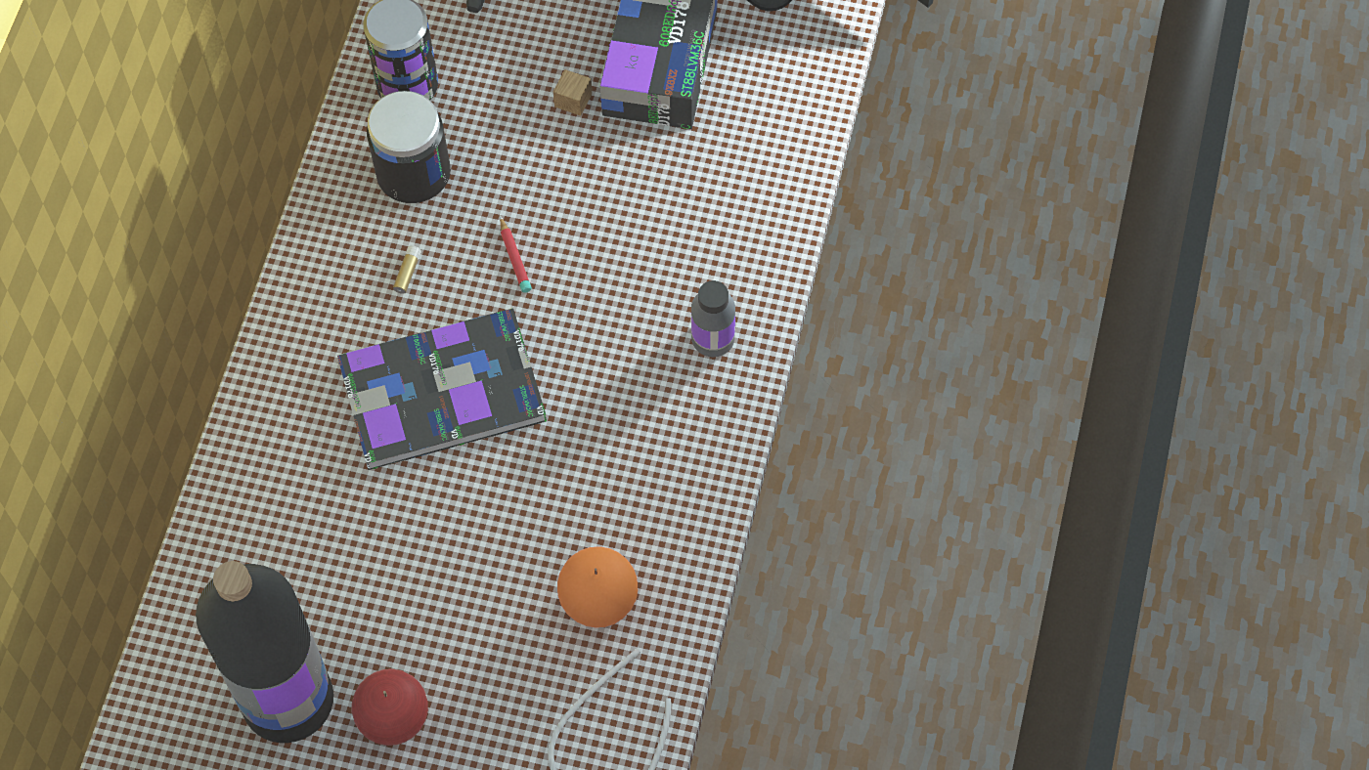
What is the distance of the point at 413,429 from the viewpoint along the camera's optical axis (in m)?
2.49

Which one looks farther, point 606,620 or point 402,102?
point 402,102

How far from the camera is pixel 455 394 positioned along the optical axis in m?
2.50

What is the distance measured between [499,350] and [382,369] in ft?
0.39

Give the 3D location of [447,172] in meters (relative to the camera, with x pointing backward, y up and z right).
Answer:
(-2.611, 0.221, -0.246)

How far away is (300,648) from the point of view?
2211mm

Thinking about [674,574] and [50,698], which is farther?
[50,698]

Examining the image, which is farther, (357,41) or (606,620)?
(357,41)

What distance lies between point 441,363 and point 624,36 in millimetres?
405

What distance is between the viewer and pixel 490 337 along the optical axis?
2531 millimetres

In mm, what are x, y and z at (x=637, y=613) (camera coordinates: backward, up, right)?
(-2418, -220, -46)

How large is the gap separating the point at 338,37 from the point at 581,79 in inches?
24.80

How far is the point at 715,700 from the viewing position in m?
3.20

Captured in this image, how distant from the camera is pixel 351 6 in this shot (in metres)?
3.20

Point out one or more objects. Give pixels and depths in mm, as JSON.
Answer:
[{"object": "jar", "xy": [408, 147], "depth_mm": 2525}]

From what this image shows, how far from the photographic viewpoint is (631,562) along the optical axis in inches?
96.10

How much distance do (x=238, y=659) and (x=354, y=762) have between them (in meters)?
0.24

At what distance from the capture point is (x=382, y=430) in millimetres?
2487
